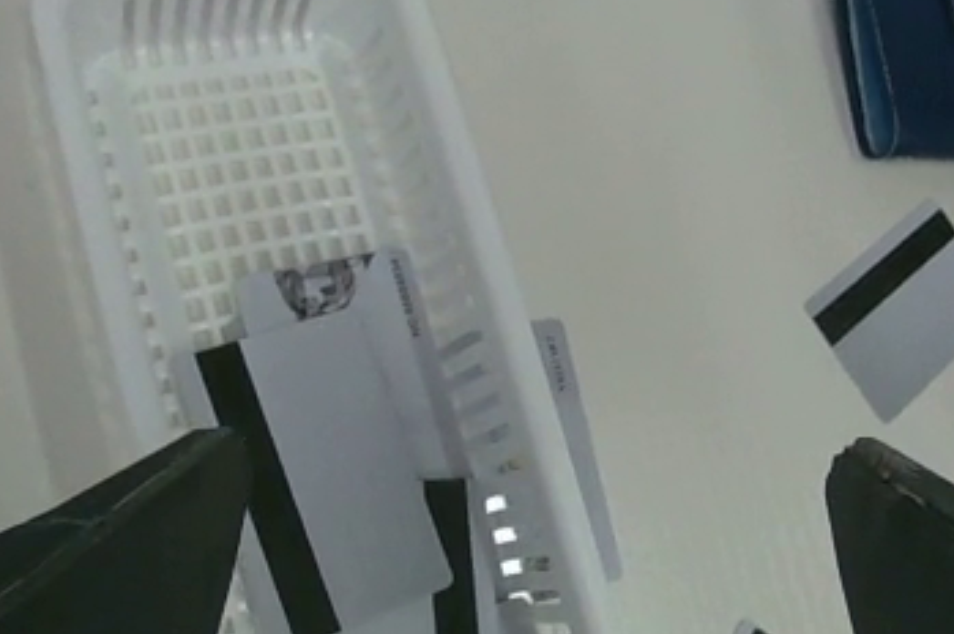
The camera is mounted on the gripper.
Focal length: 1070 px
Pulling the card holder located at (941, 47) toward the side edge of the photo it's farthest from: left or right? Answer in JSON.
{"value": "left"}
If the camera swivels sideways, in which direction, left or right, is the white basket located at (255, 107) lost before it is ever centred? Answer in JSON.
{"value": "right"}
